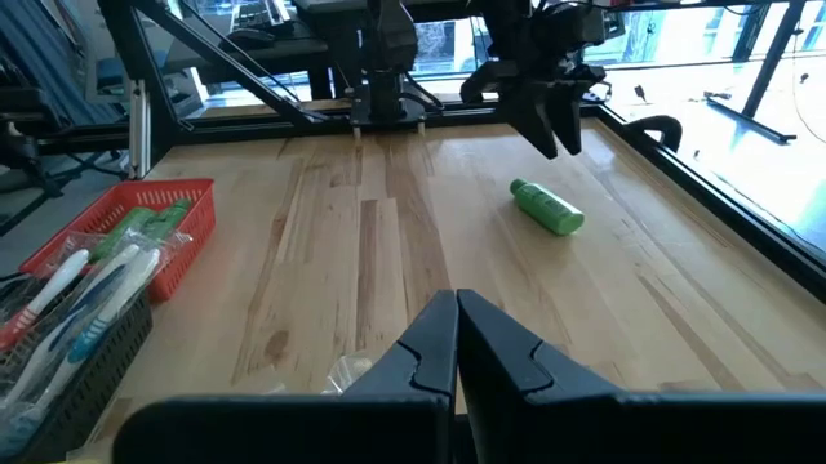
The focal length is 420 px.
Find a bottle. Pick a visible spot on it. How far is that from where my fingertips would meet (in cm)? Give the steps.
Where the fingertips would meet: pixel (462, 302), depth: about 10.9 cm
Bottle: pixel (546, 205), depth: about 46.0 cm
Forward = object depth - fingertip depth = 46.0 - 10.9 = 35.1 cm
Right of the fingertips: about 12.7 cm
Down from the fingertips: about -4.7 cm
Total distance = sqrt(forward^2 + right^2 + down^2) = sqrt(35.1^2 + 12.7^2 + (-4.7)^2) = 37.6 cm
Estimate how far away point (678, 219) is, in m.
0.473
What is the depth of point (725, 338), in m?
0.337
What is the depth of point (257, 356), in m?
0.337
